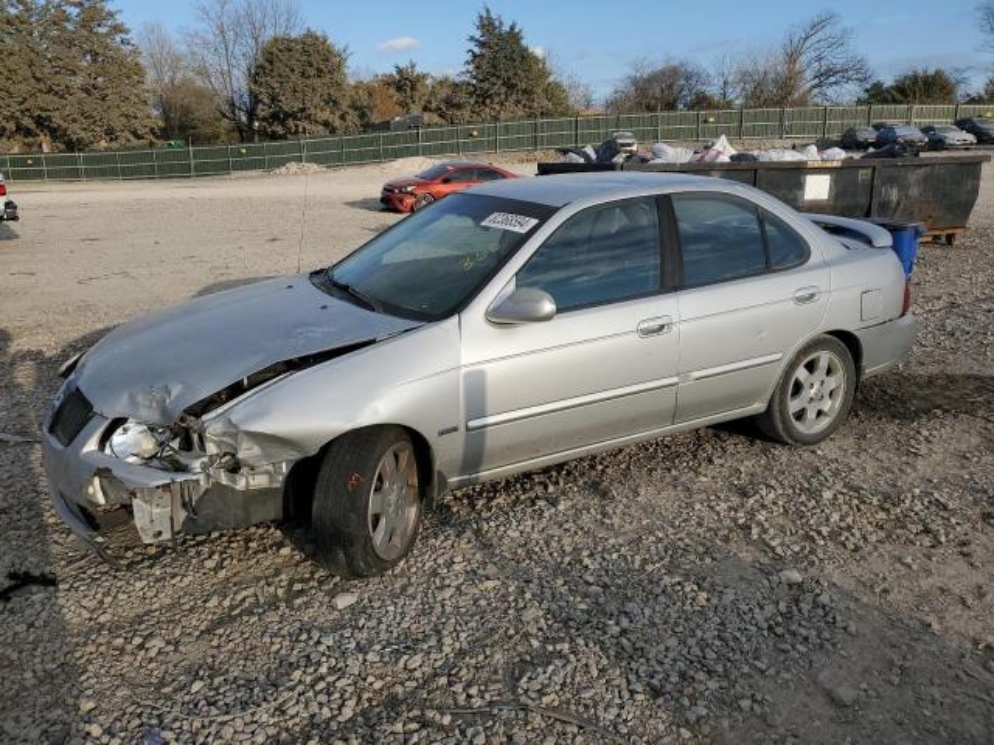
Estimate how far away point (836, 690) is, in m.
2.95
